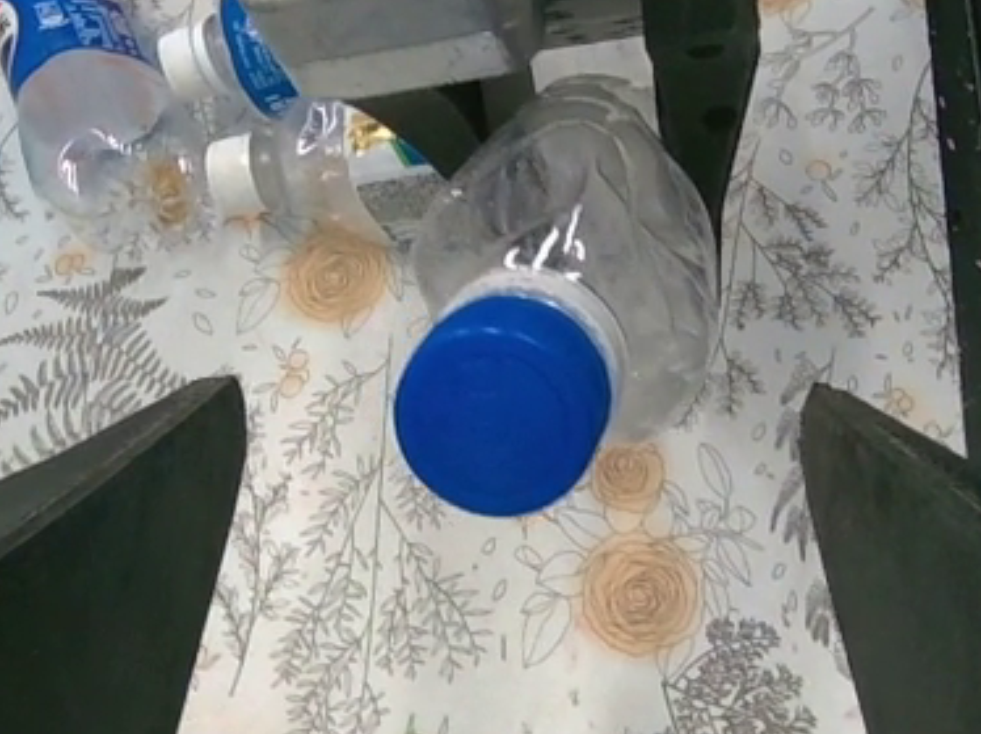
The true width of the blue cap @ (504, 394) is 0.028 meters.
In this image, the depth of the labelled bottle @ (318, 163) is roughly 0.367 meters.
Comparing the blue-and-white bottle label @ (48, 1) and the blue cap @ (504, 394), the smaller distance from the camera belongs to the blue cap.
